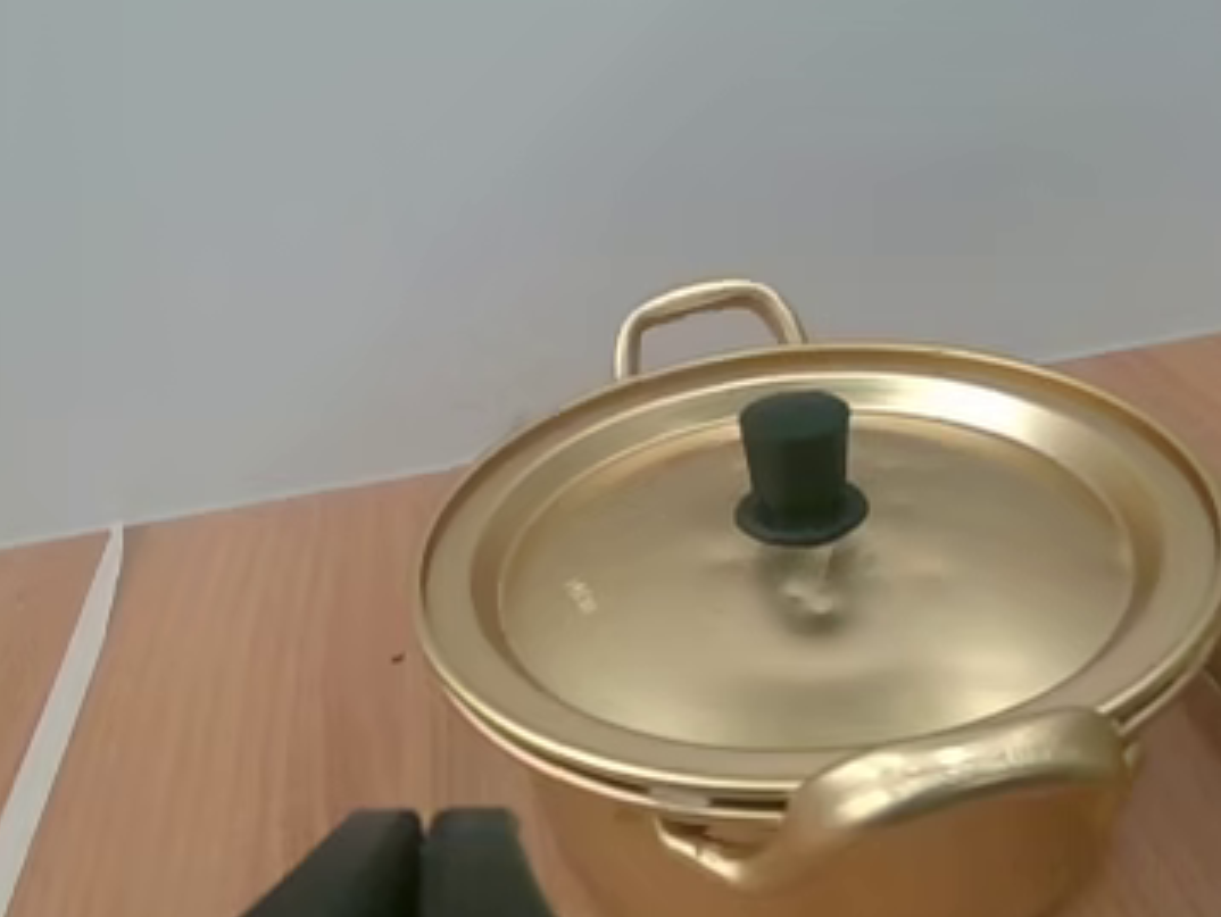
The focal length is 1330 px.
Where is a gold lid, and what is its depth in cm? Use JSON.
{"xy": [1041, 550], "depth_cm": 27.1}
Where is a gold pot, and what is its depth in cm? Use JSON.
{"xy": [820, 625], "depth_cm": 25.7}
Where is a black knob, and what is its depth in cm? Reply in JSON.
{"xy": [799, 506], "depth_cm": 27.6}
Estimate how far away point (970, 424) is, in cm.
32.0
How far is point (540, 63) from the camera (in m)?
0.428
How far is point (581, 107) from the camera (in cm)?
43.7
